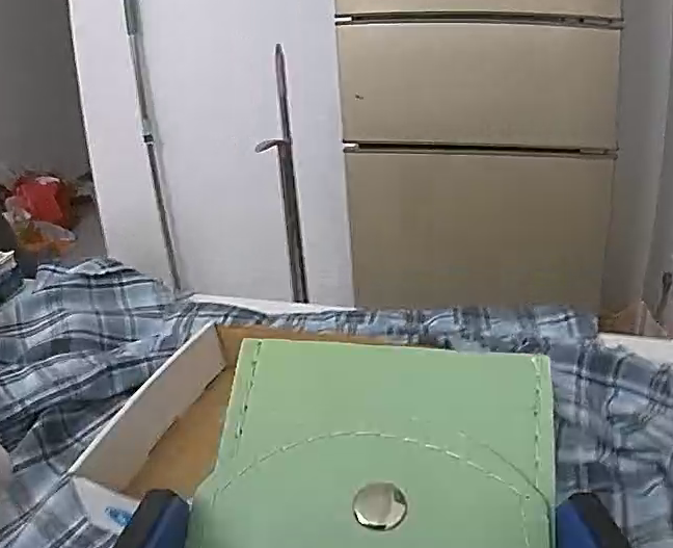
Q1. What depth does the camera see the surface at (491,275) at?
Options: 182.1 cm | 87.6 cm | 126.3 cm
A1. 126.3 cm

Q2. what depth is the surface at (475,459) at
Options: 11.5 cm | 6.1 cm | 21.9 cm
A2. 11.5 cm

Q3. Pick the nearer of the surface at (568,21) and the surface at (312,207).
Options: the surface at (568,21) | the surface at (312,207)
A3. the surface at (568,21)

Q4. Find the depth of the surface at (395,82).
Options: 247.9 cm | 114.9 cm | 53.2 cm | 535.1 cm
A4. 114.9 cm

Q5. Is the surface at (229,220) nearer than 100 cm to the camera or not?
Options: No | Yes
A5. No

Q6. Say whether the surface at (269,513) is located less than 30 cm from the camera that shot this.
Options: No | Yes
A6. Yes

Q7. How much is the distance from the surface at (269,513) to the surface at (491,275)?
Options: 119.7 cm | 56.3 cm
A7. 119.7 cm

Q8. How far do you reckon the surface at (475,459) is from the surface at (312,207)?
Options: 763.3 cm | 364.0 cm | 173.6 cm | 82.8 cm
A8. 173.6 cm

